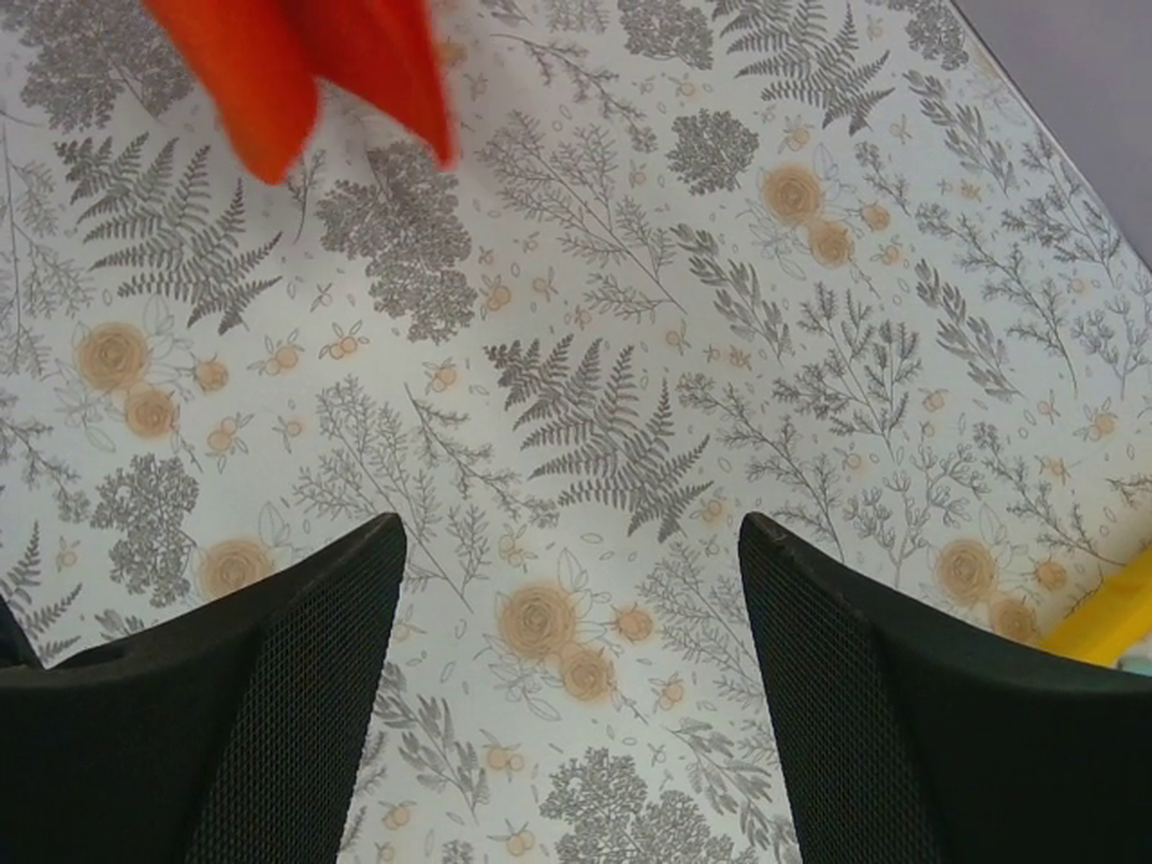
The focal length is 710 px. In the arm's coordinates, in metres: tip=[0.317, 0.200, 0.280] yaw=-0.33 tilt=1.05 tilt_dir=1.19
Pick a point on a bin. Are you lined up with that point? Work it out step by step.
Bin: pixel (1107, 621)
Spot straight below the gripper: (535, 553)
Gap right in the image ≈ 0.315 m
Gap up in the image ≈ -0.037 m
Image right, in the arm's axes = (cos(yaw), sin(yaw)) = (cos(-0.33), sin(-0.33)) = (0.946, -0.324)
Image up, in the arm's axes = (-sin(yaw), cos(yaw)) = (0.324, 0.946)
Move = gap right * image right + gap up * image up = 0.315 * (0.946, -0.324) + (-0.037) * (0.324, 0.946) = (0.286, -0.137) m
New position = tip + move = (0.317, 0.200) + (0.286, -0.137) = (0.603, 0.063) m
Distance to move = sqrt(0.286^2 + (-0.137)^2) = 0.317 m
Lined up (within 0.02 m)? 0.317 >= 0.02, so no
